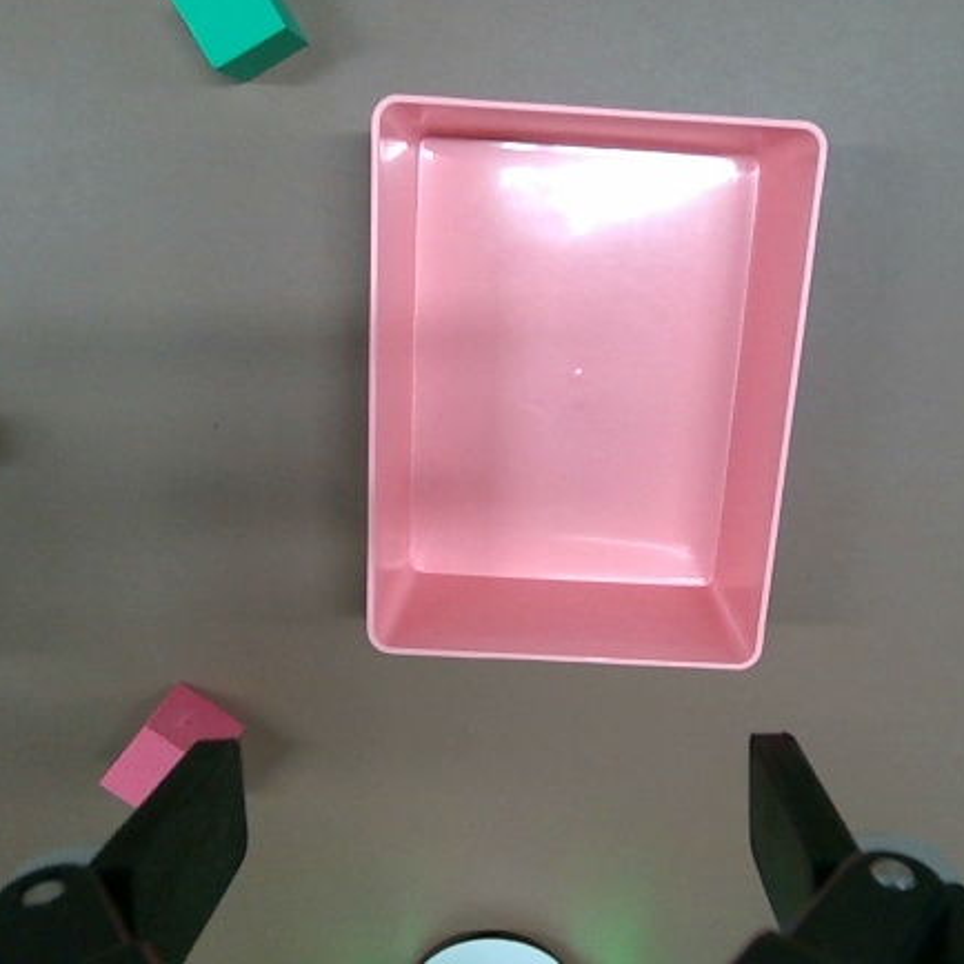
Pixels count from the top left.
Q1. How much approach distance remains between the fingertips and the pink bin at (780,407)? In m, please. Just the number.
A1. 0.342

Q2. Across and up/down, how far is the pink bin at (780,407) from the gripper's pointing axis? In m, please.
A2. right 0.146, up 0.036

